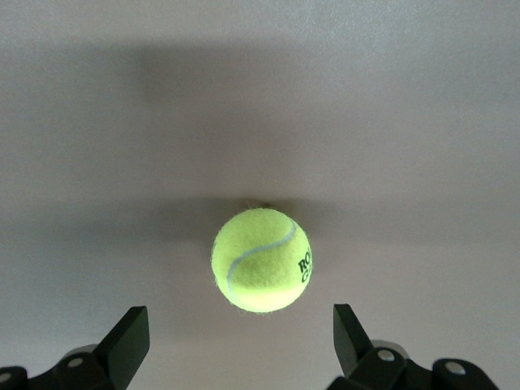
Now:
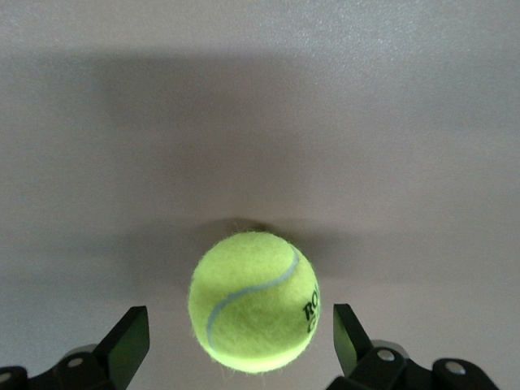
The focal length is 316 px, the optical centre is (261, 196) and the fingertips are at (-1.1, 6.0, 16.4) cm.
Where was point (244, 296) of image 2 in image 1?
[254, 253]
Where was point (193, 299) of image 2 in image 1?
[216, 258]
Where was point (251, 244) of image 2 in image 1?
[259, 216]
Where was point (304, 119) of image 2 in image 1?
[306, 101]
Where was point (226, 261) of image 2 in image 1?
[240, 229]
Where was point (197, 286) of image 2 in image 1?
[218, 248]
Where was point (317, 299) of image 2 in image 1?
[309, 258]
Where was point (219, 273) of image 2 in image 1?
[236, 237]
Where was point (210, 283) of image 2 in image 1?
[229, 245]
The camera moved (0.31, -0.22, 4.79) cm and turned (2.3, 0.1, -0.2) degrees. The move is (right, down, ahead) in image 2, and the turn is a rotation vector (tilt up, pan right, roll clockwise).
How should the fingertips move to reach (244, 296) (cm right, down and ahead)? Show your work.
Match in image 1: (254, 253)
Lens distortion: small
Without the rotation = (254, 253) rotated by (-2.3, -0.1, 0.2) degrees = (253, 266)
Disparity in y = 266 − 296 = -30 px
Pixels from centre = 266 − 196 = 70 px
Depth = (focal length × move down − pixels from centre × move ahead) / disparity = (316 × (-0.22) − 70 × 4.79) / (-30) = (-69.52 − 335.3) / (-30) = -404.82 / (-30) = 13.5 cm
Right of the camera = (x − centre x) × depth / focal length = (244 − 261) × 13.5 / 316 = -0.7 cm
Down from the camera = (y − centre y) × depth / focal length = (296 − 196) × 13.5 / 316 = 4.3 cm
From the fingertips = (right, down, depth) − fingertips = (-0.7, 4.3, 13.5) − (-1.1, 6.0, 16.4) = (0.4, -1.7, -2.9) cm
Would the fingertips close on that exact spot? no
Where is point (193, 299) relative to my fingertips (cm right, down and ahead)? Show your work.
Match in image 1: (216, 258)
Lens distortion: small
Without the rotation = (216, 258) rotated by (-2.3, -0.1, 0.2) degrees = (215, 271)
Disparity in y = 271 − 299 = -28 px
Pixels from centre = 271 − 196 = 75 px
Depth = (focal length × move down − pixels from centre × move ahead) / disparity = (316 × (-0.22) − 75 × 4.79) / (-28) = (-69.52 − 359.25) / (-28) = -428.77 / (-28) = 15.3 cm
Right of the camera = (x − centre x) × depth / focal length = (193 − 261) × 15.3 / 316 = -3.3 cm
Down from the camera = (y − centre y) × depth / focal length = (299 − 196) × 15.3 / 316 = 5.0 cm
From the fingertips = (right, down, depth) − fingertips = (-3.3, 5.0, 15.3) − (-1.1, 6.0, 16.4) = (-2.2, -1.0, -1.1) cm
Would the fingertips close on that exact spot? maybe
